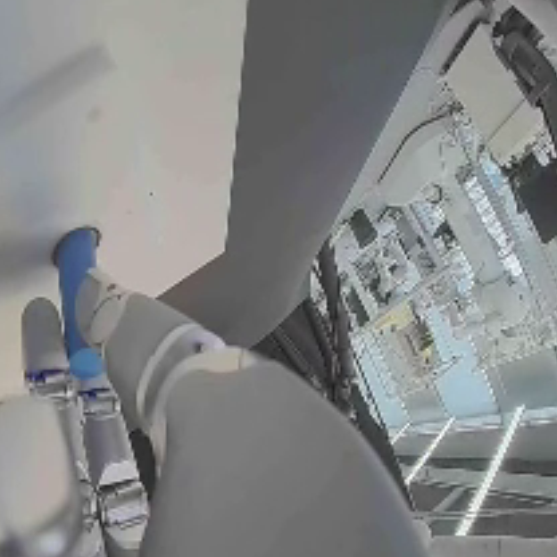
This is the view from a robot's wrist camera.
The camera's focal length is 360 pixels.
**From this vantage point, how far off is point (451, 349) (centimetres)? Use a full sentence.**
From the lens, point (451, 349) is about 351.3 cm away.

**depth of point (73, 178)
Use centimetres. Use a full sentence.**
The depth of point (73, 178) is 11.7 cm.

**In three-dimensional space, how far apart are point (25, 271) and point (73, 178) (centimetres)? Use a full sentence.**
Measured point to point, point (25, 271) and point (73, 178) are 4.0 cm apart.

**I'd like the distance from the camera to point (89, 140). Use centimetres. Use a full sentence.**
The z-distance from the camera to point (89, 140) is 11.2 cm.

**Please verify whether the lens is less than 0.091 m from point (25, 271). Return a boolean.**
False

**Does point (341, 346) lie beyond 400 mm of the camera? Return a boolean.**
True

